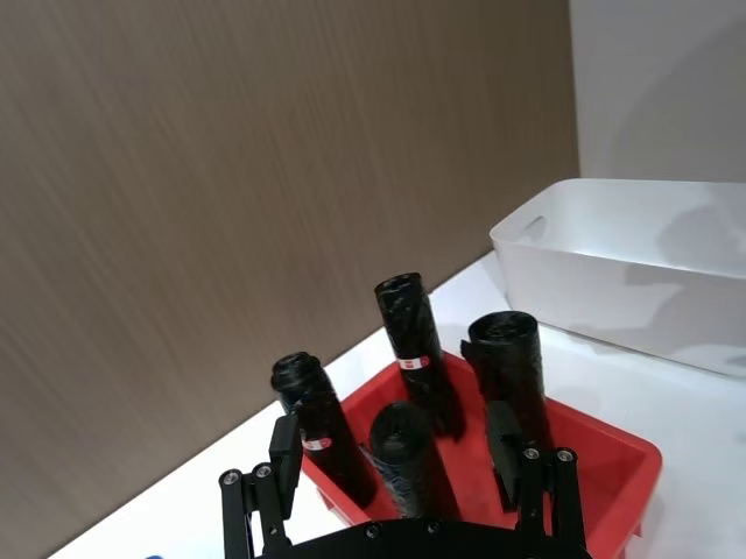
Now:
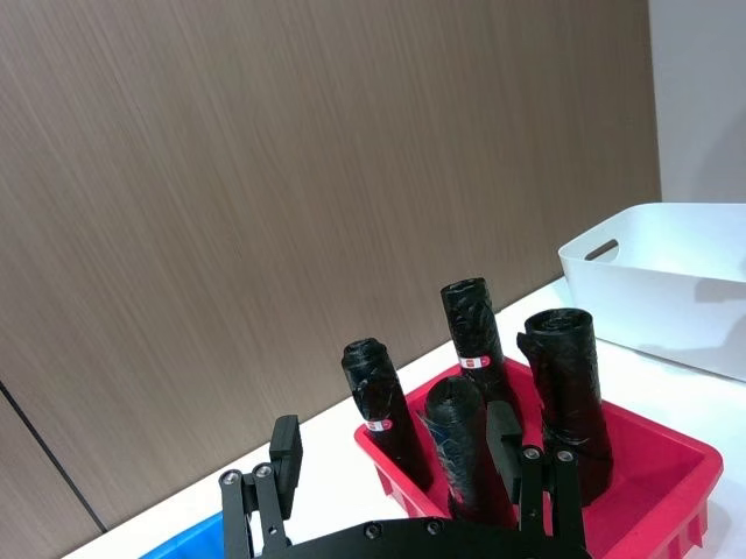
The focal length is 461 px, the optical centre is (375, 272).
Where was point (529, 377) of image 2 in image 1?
[472, 378]
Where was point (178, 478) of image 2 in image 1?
[90, 512]
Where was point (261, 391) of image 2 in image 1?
[181, 405]
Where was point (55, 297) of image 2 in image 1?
out of view
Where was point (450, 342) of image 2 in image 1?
[383, 329]
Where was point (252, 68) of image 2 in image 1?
[138, 33]
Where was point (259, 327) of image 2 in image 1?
[173, 336]
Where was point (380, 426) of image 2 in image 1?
[318, 445]
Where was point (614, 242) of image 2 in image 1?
[541, 218]
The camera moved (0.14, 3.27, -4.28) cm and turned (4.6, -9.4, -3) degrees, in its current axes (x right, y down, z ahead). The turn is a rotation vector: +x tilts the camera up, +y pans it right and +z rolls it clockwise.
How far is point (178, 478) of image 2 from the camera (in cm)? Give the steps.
Match in image 1: (90, 512)
Lens distortion: small
With the camera's turn undone = (90, 512) rotated by (-4.6, 9.4, 3) degrees = (164, 525)
Disparity in y = 525 - 478 = 47 px
Pixels from centre = 525 - 272 = 253 px
Depth = (focal length × move down - pixels from centre × move ahead) / disparity = (461 × 3.27 - 253 × (-4.28)) / 47 = (1507.47 - (-1082.84)) / 47 = 2590.31 / 47 = 55.1 cm
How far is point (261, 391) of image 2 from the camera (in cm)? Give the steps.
Match in image 1: (181, 405)
Lens distortion: small
With the camera's turn undone = (181, 405) rotated by (-4.6, 9.4, 3) degrees = (254, 429)
Disparity in y = 429 - 391 = 38 px
Pixels from centre = 429 - 272 = 157 px
Depth = (focal length × move down - pixels from centre × move ahead) / disparity = (461 × 3.27 - 157 × (-4.28)) / 38 = (1507.47 - (-671.96)) / 38 = 2179.43 / 38 = 57.4 cm
